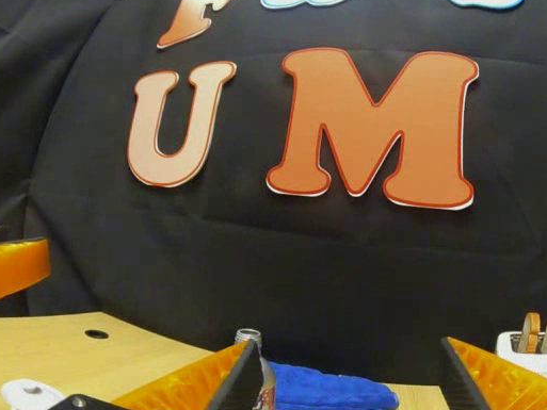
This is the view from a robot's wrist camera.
Which is further off, the point at (140, 279) or the point at (256, 151)?
[a] the point at (256, 151)
[b] the point at (140, 279)
Answer:
[b]
Which is further off, the point at (306, 14) or the point at (68, 210)?
[a] the point at (306, 14)
[b] the point at (68, 210)
Answer:
[b]
Which is further off, the point at (177, 67) or the point at (502, 144)?
[a] the point at (502, 144)
[b] the point at (177, 67)
Answer:
[b]
Is the point at (324, 123) less than 100 centimetres away from where the picture was taken?
[a] Yes
[b] No
Answer:
[a]
Say how far the point at (140, 279) is from the point at (502, 144).
[a] 150 centimetres
[b] 75 centimetres
Answer:
[b]
